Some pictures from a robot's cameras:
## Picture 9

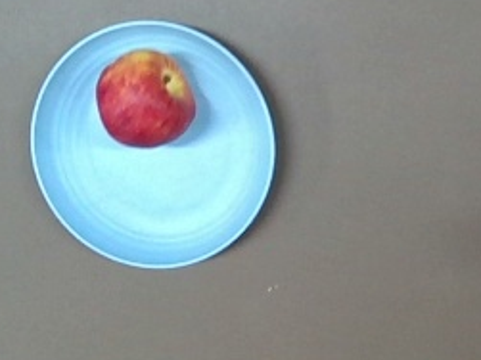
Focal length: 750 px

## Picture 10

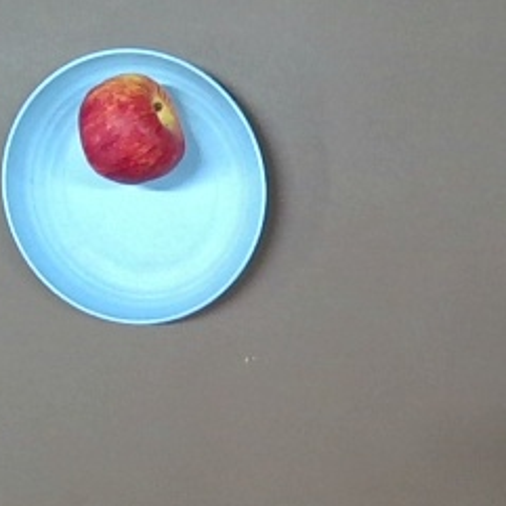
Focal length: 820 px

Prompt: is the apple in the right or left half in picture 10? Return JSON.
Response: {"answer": "left"}

